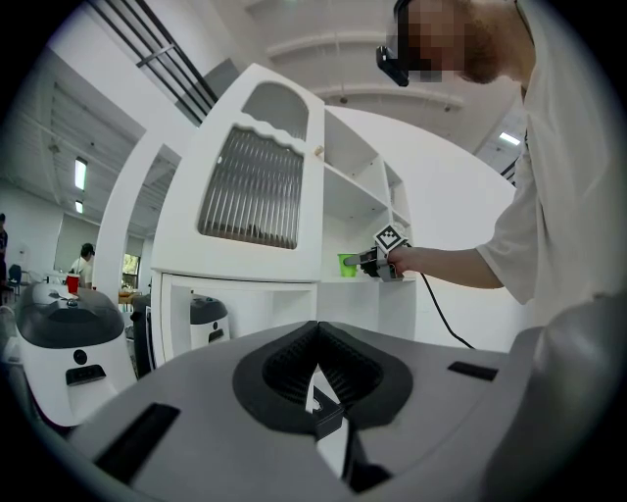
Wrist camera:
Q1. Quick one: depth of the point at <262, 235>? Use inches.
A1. 10.3

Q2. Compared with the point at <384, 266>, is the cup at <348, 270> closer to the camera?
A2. nope

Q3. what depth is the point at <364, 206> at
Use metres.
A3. 0.622

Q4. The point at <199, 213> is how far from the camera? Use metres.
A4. 0.196

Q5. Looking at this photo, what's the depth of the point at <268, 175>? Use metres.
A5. 0.283

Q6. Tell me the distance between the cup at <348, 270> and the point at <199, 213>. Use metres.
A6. 0.418

